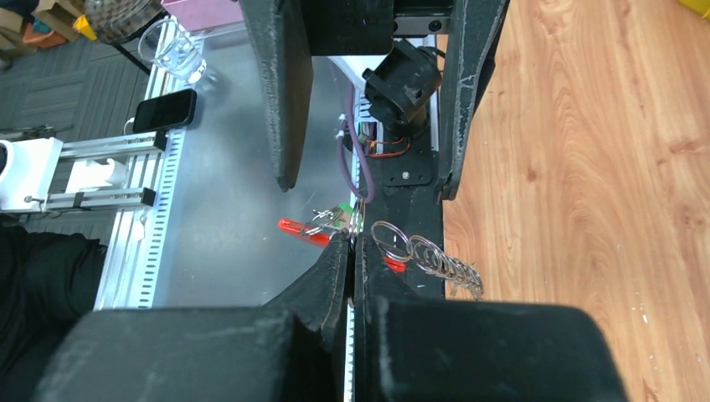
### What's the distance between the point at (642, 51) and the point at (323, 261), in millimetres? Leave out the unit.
574

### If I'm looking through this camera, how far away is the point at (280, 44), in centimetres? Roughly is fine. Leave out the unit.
12

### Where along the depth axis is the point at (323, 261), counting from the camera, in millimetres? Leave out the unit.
110

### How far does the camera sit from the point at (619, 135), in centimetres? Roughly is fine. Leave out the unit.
45

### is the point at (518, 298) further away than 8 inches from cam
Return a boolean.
true

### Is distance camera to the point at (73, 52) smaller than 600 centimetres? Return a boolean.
true

